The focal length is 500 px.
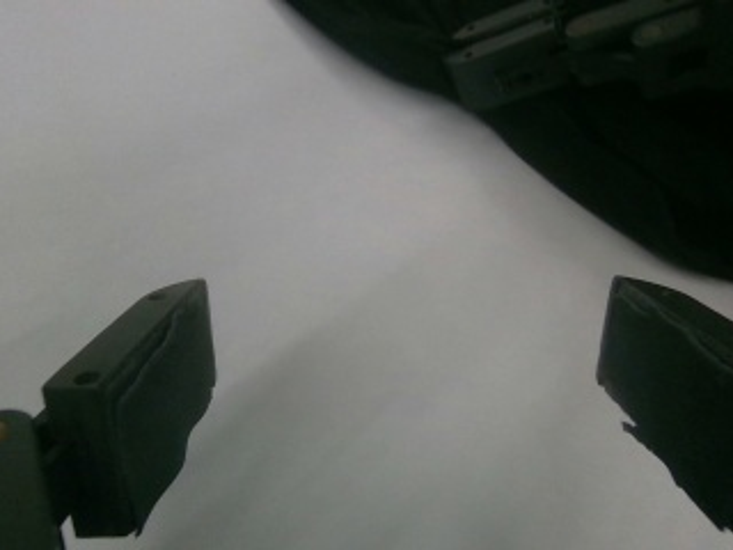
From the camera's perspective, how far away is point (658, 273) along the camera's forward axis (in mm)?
185

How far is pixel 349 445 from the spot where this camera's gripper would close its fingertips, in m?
0.044

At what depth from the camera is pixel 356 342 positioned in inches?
5.74

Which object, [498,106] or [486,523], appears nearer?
[486,523]

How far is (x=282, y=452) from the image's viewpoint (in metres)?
0.127

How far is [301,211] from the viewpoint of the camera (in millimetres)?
162

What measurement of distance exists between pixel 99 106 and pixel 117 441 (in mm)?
138

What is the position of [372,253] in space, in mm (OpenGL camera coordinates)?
(2, 7, -161)

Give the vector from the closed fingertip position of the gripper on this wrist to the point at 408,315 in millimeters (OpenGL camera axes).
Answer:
(5, -5, -40)

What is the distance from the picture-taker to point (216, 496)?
0.391ft

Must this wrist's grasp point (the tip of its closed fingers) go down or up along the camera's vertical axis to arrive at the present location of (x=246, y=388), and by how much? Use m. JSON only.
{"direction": "down", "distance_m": 0.023}

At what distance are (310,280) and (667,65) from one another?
0.417ft

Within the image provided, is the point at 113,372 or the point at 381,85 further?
the point at 381,85

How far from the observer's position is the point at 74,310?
0.131 metres

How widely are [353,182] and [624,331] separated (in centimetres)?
10.6

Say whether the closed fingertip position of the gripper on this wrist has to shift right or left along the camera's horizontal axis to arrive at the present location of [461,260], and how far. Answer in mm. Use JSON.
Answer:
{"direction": "right", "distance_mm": 24}

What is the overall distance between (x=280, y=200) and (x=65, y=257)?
65 mm

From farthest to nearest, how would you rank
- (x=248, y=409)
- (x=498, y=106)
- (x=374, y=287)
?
(x=498, y=106), (x=374, y=287), (x=248, y=409)

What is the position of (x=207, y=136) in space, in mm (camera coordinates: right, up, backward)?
(-54, 47, -167)

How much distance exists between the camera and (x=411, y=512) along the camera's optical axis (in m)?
0.128

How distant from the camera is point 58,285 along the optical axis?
134 mm

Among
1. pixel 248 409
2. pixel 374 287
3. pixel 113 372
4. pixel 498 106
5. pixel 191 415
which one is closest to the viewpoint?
pixel 113 372

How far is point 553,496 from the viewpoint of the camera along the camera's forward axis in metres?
0.138

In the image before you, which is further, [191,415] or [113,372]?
[191,415]

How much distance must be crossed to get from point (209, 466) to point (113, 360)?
0.066m

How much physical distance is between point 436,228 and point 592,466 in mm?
87

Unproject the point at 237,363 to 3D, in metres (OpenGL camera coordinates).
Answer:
(-0.035, -0.024, -0.135)
